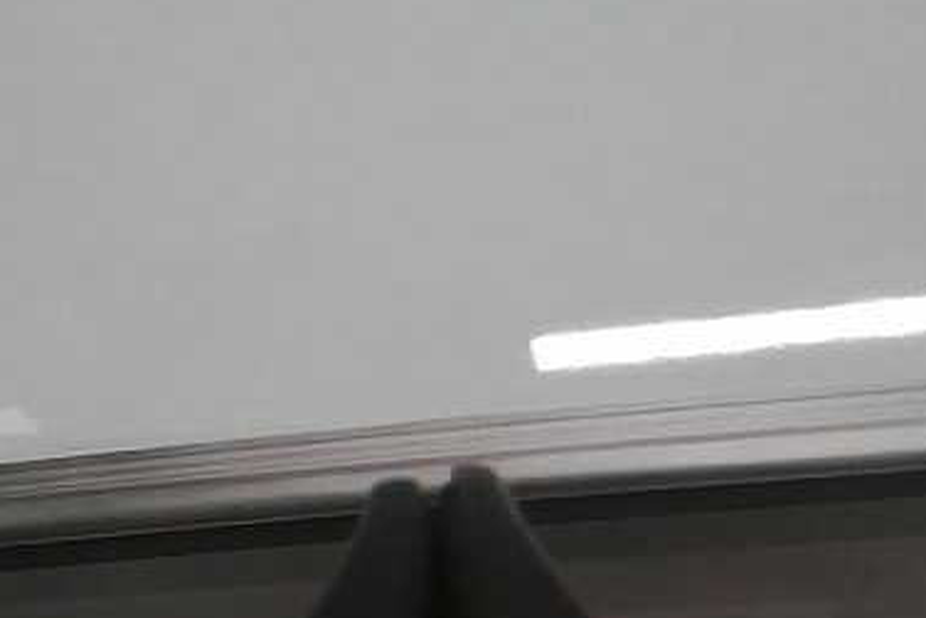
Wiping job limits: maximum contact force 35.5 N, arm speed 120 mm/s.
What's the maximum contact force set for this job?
35.5 N
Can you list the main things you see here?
glossy pale board, metal edge trim, dark gripper fingers
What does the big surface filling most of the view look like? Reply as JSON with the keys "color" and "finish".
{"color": "light grey", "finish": "glossy"}
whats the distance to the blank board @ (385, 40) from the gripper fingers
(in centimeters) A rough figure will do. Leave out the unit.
22
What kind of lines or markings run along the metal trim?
Thin parallel ridges or grooves run along the length of the trim.
